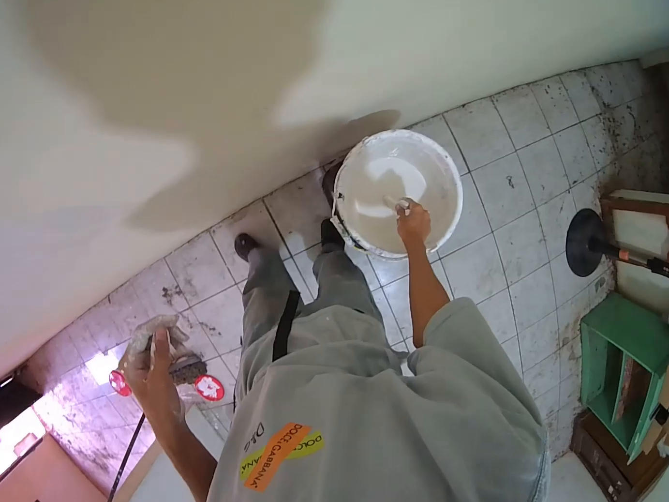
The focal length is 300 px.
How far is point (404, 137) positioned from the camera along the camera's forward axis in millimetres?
629

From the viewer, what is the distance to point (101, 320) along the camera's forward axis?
4.709 feet

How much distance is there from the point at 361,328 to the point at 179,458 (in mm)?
327

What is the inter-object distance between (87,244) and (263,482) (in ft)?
2.349

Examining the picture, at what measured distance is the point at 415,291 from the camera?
48.6cm

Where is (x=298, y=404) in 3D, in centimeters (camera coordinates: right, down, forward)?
(-3.6, 16.4, 28.6)

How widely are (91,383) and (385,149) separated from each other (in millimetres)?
2583

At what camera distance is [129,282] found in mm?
1415

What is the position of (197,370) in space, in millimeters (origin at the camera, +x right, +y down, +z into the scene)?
(-773, 682, 1464)

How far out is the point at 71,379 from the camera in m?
1.675

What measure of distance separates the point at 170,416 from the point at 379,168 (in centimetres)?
70.8

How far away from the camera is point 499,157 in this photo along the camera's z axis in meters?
1.226

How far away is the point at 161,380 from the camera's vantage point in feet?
0.758

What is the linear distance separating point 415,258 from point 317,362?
0.283 meters

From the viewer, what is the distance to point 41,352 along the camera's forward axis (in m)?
1.558

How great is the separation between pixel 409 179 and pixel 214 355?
4.396 ft

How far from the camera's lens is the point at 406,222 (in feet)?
2.044

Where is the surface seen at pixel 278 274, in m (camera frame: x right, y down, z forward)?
(-0.190, 0.081, 0.995)
